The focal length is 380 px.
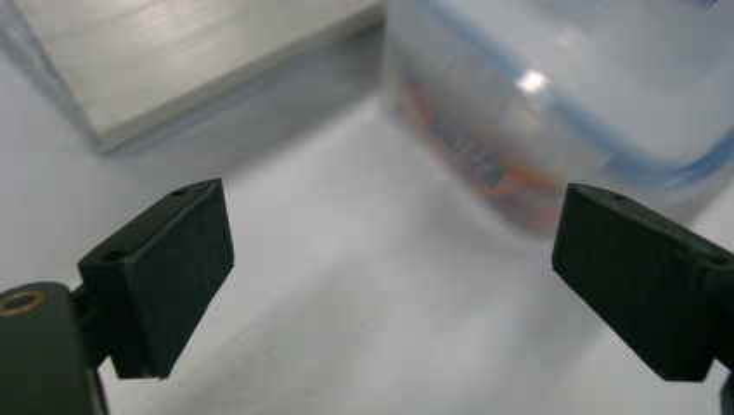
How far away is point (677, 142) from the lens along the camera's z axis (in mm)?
190

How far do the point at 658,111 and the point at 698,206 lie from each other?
58mm

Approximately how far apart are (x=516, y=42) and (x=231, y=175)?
0.579ft

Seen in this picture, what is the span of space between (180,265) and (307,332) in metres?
0.066

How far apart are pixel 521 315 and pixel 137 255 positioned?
0.129m

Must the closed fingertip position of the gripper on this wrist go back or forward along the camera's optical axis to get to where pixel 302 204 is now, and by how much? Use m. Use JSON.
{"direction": "forward", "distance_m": 0.045}

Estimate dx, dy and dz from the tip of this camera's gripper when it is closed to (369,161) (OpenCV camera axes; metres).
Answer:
(-0.009, -0.023, 0.058)

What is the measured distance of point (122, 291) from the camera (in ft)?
0.209

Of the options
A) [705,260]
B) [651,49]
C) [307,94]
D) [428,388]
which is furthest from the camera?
[651,49]

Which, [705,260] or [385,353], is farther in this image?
[385,353]

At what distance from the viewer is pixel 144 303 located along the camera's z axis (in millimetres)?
66

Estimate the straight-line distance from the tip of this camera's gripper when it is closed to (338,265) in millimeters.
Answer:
45

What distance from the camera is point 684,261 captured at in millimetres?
64

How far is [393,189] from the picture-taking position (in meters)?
0.164

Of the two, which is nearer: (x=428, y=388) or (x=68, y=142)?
(x=428, y=388)

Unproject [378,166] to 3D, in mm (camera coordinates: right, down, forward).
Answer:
(5, -18, 169)

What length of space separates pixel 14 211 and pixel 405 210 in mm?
154

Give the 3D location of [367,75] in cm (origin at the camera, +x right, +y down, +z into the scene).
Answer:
(0.0, -6.9, 19.5)

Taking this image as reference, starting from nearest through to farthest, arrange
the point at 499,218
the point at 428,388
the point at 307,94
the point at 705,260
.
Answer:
the point at 705,260, the point at 428,388, the point at 499,218, the point at 307,94

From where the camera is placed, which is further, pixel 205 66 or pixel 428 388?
pixel 205 66

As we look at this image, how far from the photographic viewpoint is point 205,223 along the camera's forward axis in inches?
3.43

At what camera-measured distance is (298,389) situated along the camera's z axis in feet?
0.405

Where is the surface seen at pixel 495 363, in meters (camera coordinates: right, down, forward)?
(0.045, 0.055, 0.132)

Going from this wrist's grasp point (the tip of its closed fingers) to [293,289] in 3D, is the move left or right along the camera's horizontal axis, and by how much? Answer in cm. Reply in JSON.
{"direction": "left", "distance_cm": 3.7}

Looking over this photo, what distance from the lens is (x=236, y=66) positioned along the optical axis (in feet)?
0.561

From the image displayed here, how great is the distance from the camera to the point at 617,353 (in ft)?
0.450

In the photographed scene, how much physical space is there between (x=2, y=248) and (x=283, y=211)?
0.103 metres
